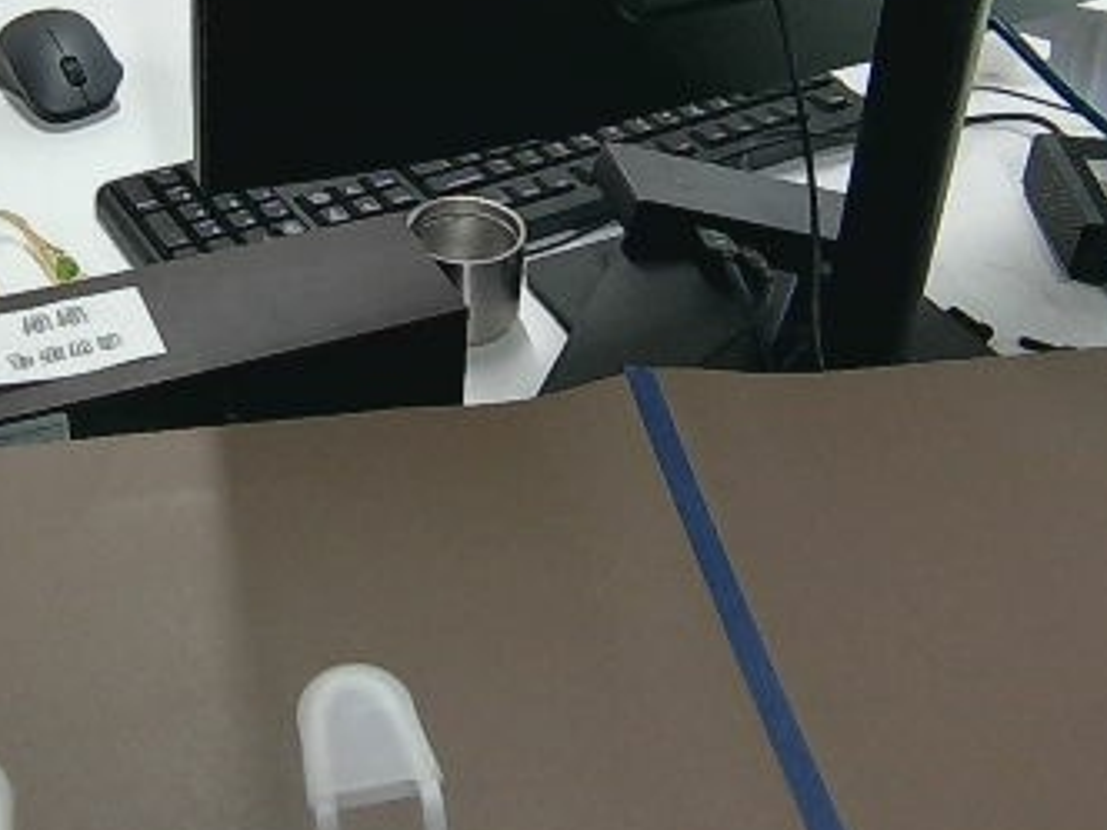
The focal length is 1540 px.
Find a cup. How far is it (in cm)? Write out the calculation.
Pixel: (471, 238)
Edge pixels: (452, 197), (514, 322)
Size in the image = √((514 - 452)² + (322 - 197)²) = 140 px
Real size ≈ 6.7 cm
Depth = focal length · real size / size in the image = 1540 · 6.7 / 140 = 73.7 cm
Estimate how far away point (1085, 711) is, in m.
0.439
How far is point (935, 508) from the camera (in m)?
0.505
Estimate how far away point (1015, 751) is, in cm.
42.7
